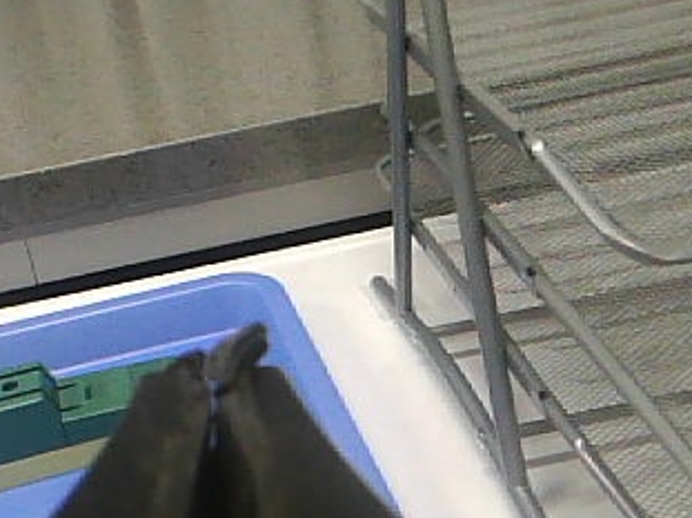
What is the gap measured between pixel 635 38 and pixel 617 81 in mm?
68

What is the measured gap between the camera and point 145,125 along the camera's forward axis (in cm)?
75.4

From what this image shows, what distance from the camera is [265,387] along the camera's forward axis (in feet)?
0.349

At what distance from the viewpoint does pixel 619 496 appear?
1.409 feet

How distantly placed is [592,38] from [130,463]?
0.547m

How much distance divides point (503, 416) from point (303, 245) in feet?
0.986

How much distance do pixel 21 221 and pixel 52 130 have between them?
0.089 m

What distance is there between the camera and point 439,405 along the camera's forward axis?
0.590 meters

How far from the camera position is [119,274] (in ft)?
2.480

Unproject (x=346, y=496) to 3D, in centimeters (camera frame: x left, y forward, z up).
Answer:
(0.0, 8.4, -1.8)

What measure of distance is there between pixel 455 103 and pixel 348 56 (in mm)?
392

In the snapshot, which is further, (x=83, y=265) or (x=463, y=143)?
(x=83, y=265)

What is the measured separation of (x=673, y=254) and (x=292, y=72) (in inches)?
19.09

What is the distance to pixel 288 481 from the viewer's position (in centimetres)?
8.6

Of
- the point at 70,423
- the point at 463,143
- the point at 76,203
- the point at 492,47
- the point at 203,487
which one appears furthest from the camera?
the point at 76,203

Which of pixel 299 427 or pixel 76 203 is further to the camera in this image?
pixel 76 203

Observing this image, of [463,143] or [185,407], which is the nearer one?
[185,407]

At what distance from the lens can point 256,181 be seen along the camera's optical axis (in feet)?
2.442

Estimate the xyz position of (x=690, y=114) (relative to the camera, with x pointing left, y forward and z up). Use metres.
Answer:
(-0.156, 0.521, 0.067)

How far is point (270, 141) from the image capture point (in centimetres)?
73.0

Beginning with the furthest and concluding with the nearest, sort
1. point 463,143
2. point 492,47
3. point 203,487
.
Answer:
point 492,47 > point 463,143 > point 203,487

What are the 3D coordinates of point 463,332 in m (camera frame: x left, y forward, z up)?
(-0.065, 0.626, -0.040)

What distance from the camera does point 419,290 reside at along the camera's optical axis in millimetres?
677
